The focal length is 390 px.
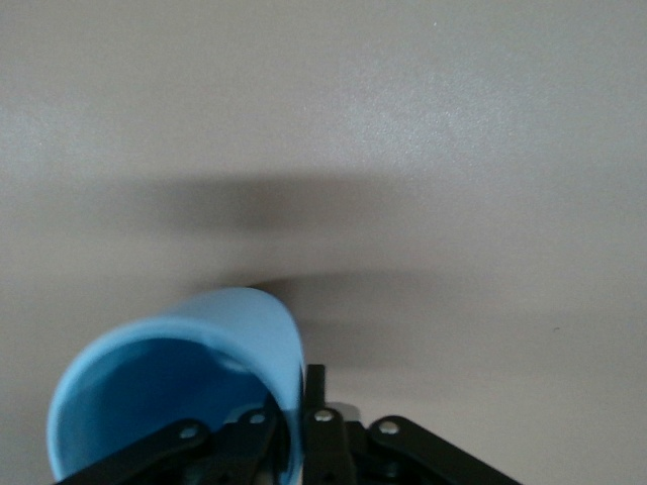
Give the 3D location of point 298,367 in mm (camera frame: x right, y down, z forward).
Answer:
(-12, 53, 167)

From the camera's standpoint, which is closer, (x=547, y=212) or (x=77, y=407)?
(x=77, y=407)

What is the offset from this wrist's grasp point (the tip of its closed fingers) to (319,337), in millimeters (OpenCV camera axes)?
(7, -9, 50)

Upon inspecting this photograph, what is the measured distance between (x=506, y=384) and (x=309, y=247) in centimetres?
13.1

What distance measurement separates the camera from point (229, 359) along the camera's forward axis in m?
0.21

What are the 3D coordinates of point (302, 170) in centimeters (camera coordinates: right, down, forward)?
(-1.2, -3.7, 19.6)

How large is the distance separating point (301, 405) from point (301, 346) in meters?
0.07

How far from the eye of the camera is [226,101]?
0.19 metres

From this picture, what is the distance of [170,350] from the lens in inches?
7.08

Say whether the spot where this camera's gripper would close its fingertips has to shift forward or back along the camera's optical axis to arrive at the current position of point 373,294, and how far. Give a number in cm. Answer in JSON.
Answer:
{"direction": "forward", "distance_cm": 4.3}

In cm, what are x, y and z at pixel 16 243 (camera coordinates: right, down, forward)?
(-17.2, -0.1, 21.5)

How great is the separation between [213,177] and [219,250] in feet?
0.12

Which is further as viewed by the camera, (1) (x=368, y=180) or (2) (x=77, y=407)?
(1) (x=368, y=180)

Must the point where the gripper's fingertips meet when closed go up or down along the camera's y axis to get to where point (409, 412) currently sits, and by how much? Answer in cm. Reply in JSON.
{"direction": "down", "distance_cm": 3.5}

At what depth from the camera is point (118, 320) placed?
0.22 meters

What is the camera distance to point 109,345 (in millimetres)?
125

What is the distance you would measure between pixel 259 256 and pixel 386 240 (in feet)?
0.22

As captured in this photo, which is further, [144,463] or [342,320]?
[342,320]

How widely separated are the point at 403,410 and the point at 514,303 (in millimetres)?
85

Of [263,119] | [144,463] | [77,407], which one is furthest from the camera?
[263,119]

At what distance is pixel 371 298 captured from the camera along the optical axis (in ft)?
0.68

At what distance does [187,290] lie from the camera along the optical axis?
21.3cm

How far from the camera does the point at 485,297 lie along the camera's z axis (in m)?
0.20

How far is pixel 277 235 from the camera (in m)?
0.20

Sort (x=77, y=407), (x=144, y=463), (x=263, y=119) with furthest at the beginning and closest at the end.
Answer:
1. (x=263, y=119)
2. (x=77, y=407)
3. (x=144, y=463)

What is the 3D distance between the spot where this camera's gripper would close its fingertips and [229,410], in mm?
51

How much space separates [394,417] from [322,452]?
0.091ft
